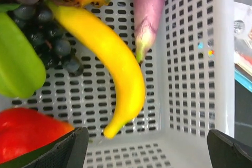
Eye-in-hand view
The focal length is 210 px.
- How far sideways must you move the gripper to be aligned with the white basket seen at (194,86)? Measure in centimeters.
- 5.0 centimeters to the right
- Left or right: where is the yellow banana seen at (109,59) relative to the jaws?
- left
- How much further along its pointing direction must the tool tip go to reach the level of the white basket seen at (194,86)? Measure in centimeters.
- 8.2 centimeters
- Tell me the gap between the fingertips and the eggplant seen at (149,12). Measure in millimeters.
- 149 millimeters
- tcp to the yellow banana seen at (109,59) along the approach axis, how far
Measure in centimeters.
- 10.1 centimeters
